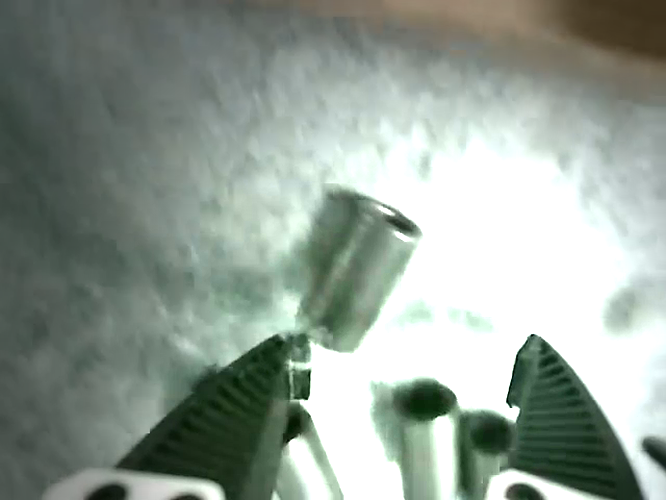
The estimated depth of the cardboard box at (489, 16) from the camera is 97 mm.
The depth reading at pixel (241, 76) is 103 mm.
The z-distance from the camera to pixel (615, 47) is 98 mm.
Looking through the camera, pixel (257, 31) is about 99 mm away.
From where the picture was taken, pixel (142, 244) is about 119 mm away.
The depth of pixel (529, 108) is 104 mm.
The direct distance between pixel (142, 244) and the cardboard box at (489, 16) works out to 96 mm.
